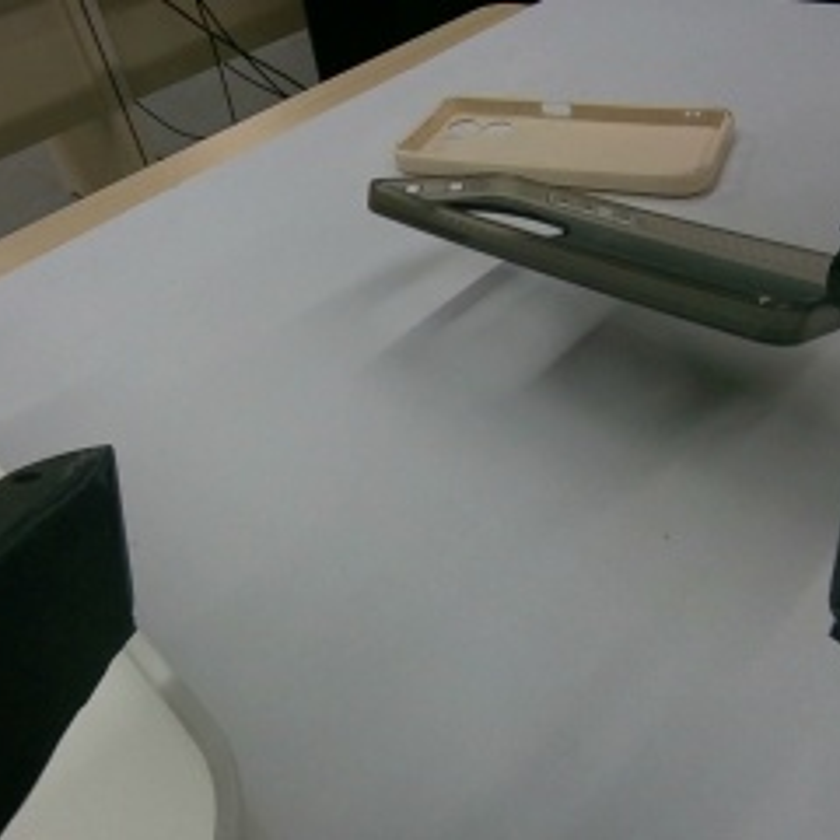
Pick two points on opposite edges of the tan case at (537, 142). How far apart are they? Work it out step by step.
Real size ~ 17.1 cm
Opposite edges: (408, 134), (726, 156)
Size in pixels = sqrt((726 - 408)**2 + (156 - 134)**2) = 319 px
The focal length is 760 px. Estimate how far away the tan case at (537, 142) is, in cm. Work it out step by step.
Distance from the camera = focal length * real size / size in pixels = 760 * 17.1 / 319 = 40.7 cm
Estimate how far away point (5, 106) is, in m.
1.458
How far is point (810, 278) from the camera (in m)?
0.223
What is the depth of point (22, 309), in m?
0.371
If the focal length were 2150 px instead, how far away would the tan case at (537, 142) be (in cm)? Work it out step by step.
Distance from the camera = focal length * real size / size in pixels = 2150 * 17.1 / 319 = 115.3 cm
